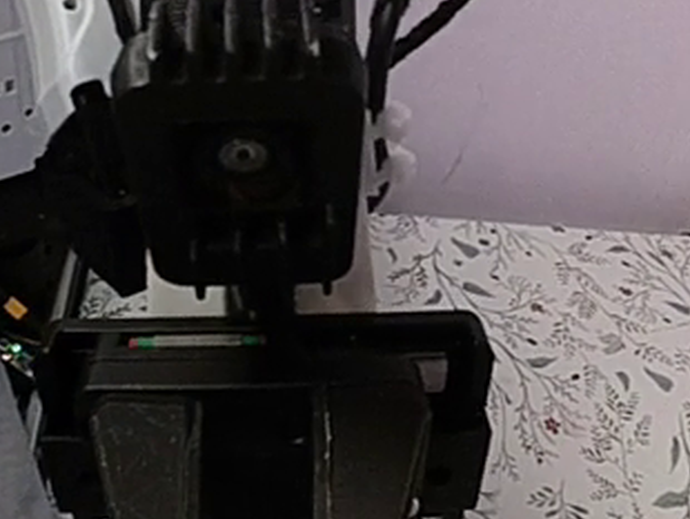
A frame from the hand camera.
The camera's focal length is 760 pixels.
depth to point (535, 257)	75 cm
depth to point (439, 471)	18 cm
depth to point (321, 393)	14 cm
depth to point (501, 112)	78 cm
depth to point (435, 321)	17 cm
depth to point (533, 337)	65 cm
